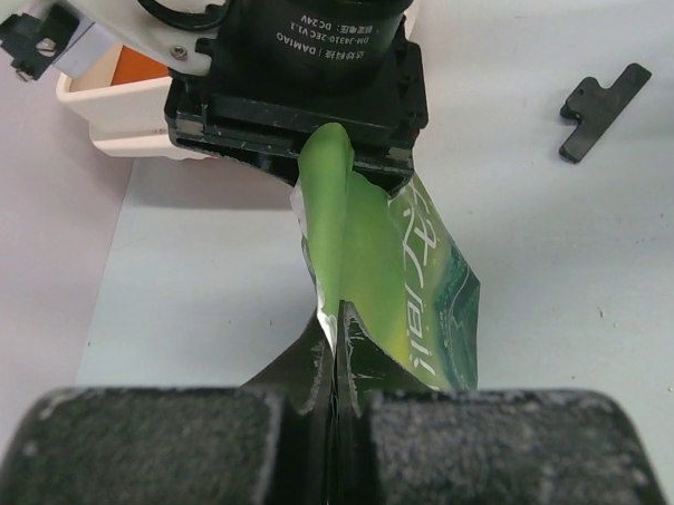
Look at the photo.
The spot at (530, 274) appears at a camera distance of 15.2 inches.
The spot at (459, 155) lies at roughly 17.3 inches from the camera.
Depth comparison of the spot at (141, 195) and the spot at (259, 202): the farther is the spot at (141, 195).
